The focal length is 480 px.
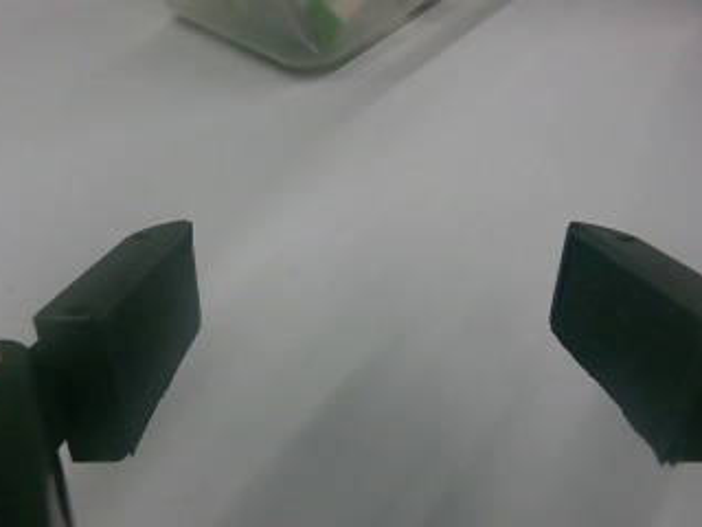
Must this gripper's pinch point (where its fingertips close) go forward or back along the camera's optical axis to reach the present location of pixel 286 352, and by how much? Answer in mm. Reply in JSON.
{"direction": "forward", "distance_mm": 27}

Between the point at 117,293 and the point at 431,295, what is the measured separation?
0.314 ft

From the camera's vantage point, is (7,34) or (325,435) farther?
(7,34)

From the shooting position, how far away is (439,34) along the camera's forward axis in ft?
0.810

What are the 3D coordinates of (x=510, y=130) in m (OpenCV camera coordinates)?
(0.065, -0.054, 0.195)

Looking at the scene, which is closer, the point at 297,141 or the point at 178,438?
the point at 178,438

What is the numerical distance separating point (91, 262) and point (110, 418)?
0.355 ft

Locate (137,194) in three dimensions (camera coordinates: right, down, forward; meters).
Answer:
(-0.084, -0.027, 0.185)

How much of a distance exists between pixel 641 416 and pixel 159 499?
0.352ft

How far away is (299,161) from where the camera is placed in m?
0.191

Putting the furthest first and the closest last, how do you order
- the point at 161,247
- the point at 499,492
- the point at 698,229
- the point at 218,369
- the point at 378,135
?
the point at 378,135
the point at 698,229
the point at 218,369
the point at 499,492
the point at 161,247

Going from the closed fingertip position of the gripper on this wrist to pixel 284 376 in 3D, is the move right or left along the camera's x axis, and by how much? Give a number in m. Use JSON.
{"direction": "left", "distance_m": 0.027}

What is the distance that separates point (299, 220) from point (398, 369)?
6.7 cm

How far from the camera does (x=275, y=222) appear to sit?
0.171 m

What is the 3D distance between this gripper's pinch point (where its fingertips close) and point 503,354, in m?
0.048

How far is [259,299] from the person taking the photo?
0.151 metres

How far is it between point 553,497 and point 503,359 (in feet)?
0.119

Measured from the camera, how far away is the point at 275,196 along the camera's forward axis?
18.0 centimetres

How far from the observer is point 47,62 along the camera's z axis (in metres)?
0.257

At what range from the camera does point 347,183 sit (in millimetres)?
182

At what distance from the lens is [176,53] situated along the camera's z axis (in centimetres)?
25.2

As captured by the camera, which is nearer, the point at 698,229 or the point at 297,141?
the point at 698,229

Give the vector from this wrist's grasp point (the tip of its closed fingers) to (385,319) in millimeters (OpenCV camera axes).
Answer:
(2, 15, 32)

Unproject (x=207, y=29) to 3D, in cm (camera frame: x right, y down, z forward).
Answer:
(-8.2, -13.3, 26.8)

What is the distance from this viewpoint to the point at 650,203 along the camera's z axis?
0.544ft

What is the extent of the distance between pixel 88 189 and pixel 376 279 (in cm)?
12.4

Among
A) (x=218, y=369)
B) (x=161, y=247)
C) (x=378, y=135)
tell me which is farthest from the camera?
(x=378, y=135)
